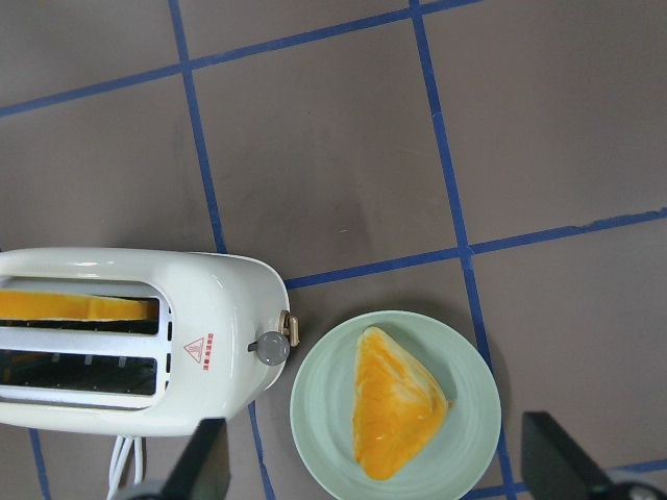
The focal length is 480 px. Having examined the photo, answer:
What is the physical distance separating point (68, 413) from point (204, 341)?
11.3 centimetres

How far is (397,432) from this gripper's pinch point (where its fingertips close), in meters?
0.304

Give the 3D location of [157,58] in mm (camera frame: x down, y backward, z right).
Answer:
(-197, -499, -183)

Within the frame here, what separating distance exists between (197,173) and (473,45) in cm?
30.2

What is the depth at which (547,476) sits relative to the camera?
0.128 metres

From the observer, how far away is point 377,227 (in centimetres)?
48.3

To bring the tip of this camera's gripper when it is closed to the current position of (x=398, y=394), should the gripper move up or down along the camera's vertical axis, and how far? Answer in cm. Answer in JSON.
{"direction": "down", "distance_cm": 7.2}

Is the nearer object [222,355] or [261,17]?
[222,355]

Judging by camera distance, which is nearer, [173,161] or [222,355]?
[222,355]

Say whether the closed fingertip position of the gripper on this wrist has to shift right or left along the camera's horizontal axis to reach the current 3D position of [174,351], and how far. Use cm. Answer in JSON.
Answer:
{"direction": "left", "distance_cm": 12.2}

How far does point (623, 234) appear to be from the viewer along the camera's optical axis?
461mm

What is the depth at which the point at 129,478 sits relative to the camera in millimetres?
510

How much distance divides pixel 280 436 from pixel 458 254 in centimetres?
25.8

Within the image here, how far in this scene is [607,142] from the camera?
0.461 metres

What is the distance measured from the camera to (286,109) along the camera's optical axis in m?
0.488

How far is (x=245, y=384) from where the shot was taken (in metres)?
0.341

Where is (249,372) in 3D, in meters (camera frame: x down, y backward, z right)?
(0.087, -0.343, -0.061)

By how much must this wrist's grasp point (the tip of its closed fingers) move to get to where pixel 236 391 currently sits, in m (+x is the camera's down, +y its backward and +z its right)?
(0.039, -0.171, -0.080)

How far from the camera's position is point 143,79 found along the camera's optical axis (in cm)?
50.1

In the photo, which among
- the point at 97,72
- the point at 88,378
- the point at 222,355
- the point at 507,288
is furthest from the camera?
the point at 97,72

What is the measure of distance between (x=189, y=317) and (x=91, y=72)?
0.330 metres

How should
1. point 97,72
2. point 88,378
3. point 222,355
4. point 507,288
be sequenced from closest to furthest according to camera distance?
1. point 222,355
2. point 88,378
3. point 507,288
4. point 97,72

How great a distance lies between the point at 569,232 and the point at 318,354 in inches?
10.63

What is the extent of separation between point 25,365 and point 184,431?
0.157 metres

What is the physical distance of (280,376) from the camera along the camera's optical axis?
495 millimetres

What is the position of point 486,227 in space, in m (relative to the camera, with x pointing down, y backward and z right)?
(-0.022, -0.473, 0.147)
